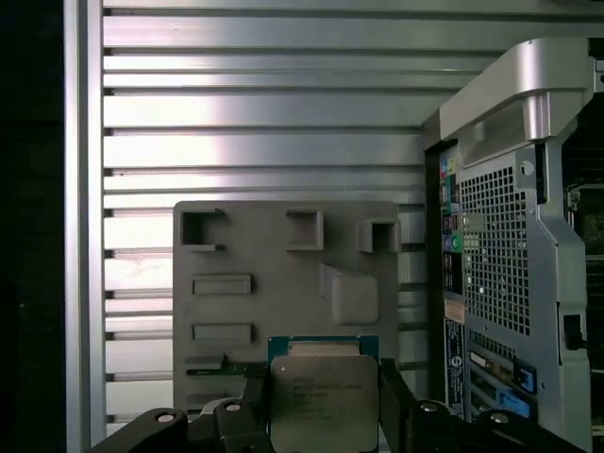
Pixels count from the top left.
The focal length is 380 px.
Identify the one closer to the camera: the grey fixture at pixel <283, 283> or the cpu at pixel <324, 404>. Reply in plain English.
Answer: Between the grey fixture at pixel <283, 283> and the cpu at pixel <324, 404>, the one that comes first in depth is the cpu.
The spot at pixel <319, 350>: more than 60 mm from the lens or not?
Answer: yes
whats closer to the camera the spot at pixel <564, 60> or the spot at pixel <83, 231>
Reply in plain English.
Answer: The spot at pixel <564, 60> and the spot at pixel <83, 231> differ in depth, and the closer of them is the spot at pixel <564, 60>.
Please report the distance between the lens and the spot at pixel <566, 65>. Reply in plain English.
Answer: The spot at pixel <566, 65> appears at a camera distance of 211 mm.
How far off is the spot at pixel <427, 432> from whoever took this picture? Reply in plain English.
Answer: The distance between the lens and the spot at pixel <427, 432> is 99 mm.
